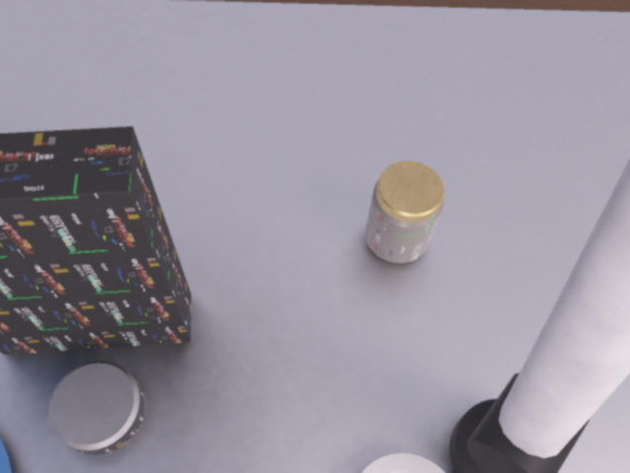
which is nearer, the box @ (37, 237) or the can @ (96, 408) Answer: the box
which is nearer, the spot at pixel (595, 387) or the jar @ (404, 211) Answer: the spot at pixel (595, 387)
which is nearer, the spot at pixel (4, 186) or the spot at pixel (251, 458) Answer: the spot at pixel (4, 186)
Not the pixel distance, the real one: how far is the spot at pixel (424, 443) from the can @ (96, 408)? Answer: approx. 31.7 centimeters
How far is the spot at pixel (357, 379) from me, looking through this camera? Answer: approx. 64.4 centimeters
How far are the jar @ (404, 211) and the box @ (37, 237) from each other? Answer: approx. 33.8 centimeters
Estimate how far from the lens the spot at pixel (419, 243) is. Answer: approx. 67.3 centimeters
What's the depth to the spot at pixel (424, 443)? Answer: approx. 61.5 centimeters
